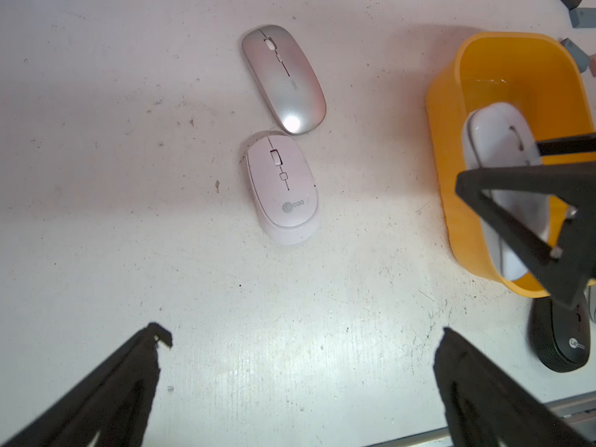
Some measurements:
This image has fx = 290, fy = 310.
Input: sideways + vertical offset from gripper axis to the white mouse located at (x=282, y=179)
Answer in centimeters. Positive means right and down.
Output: [-1.2, 2.8]
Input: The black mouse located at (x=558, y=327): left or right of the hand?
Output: right
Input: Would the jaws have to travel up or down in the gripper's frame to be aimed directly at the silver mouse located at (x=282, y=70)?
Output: up
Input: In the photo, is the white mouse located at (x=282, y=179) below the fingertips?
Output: no
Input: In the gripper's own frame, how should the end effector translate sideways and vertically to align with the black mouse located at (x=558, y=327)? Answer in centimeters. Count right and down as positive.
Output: [28.3, 18.1]
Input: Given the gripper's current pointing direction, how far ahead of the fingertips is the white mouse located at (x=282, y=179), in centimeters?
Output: 17.5
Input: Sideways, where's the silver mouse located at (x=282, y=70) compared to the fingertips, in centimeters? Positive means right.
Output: -1.3
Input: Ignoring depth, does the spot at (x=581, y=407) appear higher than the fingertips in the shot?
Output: no
